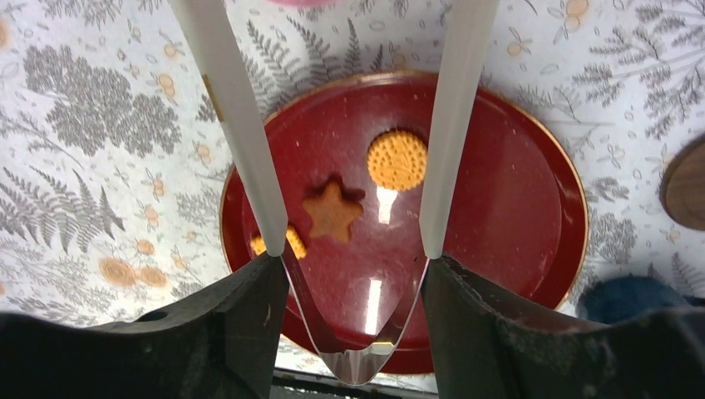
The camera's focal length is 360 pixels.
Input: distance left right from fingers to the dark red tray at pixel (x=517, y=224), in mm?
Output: right by 137
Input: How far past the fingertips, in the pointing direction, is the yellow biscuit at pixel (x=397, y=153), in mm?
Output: 122
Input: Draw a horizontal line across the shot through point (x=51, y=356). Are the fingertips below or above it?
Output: above
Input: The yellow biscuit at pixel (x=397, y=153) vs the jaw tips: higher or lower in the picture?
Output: higher
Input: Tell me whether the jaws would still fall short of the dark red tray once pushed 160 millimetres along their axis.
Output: no
